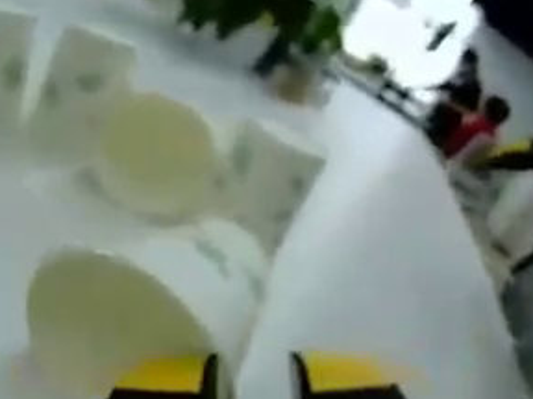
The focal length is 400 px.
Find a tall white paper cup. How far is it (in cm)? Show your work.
Pixel: (271, 165)
Endpoints: (226, 161), (300, 202)
Size in pixels = √((300 - 226)² + (202 - 161)²) = 85 px
True size ≈ 4.7 cm
Depth = focal length × true size / size in pixels = 400 × 4.7 / 85 = 22.1 cm
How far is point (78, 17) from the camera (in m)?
0.56
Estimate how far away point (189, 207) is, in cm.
22.4
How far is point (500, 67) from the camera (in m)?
4.49
